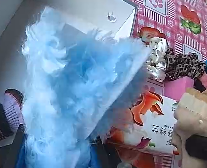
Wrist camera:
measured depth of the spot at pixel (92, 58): 0.10 metres
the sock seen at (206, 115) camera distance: 0.15 metres
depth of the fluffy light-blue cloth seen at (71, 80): 0.09 metres
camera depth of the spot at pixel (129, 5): 0.31 metres
